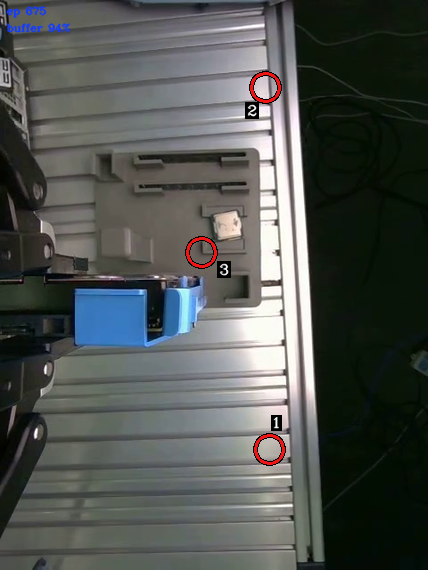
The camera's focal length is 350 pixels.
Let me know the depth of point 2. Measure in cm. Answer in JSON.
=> {"answer_cm": 46.3}
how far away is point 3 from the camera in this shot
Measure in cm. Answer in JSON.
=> {"answer_cm": 46.2}
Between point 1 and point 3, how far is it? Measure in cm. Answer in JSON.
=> {"answer_cm": 28.0}
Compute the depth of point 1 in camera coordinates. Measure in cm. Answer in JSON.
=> {"answer_cm": 47.2}
